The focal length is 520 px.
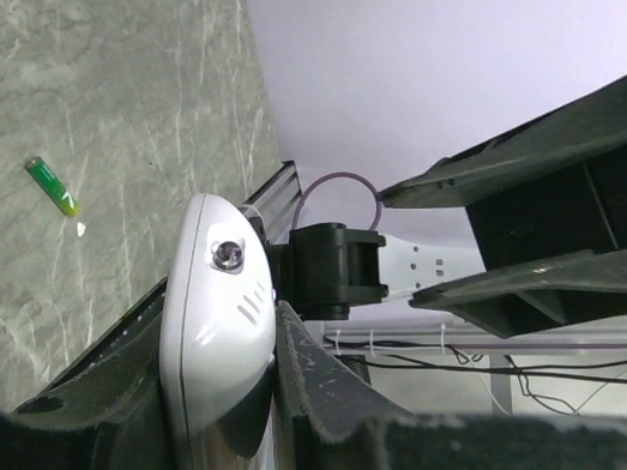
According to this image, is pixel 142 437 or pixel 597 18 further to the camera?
pixel 597 18

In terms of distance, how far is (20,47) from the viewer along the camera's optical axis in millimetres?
296

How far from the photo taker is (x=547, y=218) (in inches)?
8.61

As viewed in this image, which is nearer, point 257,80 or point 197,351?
point 197,351

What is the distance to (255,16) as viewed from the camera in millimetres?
690

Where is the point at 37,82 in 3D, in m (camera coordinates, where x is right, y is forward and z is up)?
(-0.172, 0.307, 0.096)

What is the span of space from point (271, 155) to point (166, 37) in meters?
0.26

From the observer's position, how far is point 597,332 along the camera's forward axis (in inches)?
30.03

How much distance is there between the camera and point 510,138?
0.622 feet

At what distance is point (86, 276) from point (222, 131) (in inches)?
10.72

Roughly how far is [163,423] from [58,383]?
0.25 meters

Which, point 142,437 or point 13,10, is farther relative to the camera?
point 13,10

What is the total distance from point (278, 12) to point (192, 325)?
26.55 inches

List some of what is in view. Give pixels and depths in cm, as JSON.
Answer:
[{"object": "remote", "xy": [218, 272], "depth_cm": 9.1}]

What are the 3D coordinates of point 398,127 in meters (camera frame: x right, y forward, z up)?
(0.112, 0.716, 0.144)

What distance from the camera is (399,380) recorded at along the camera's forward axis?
3.091ft

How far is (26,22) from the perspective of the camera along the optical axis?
302 millimetres

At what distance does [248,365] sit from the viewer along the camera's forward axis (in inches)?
3.56
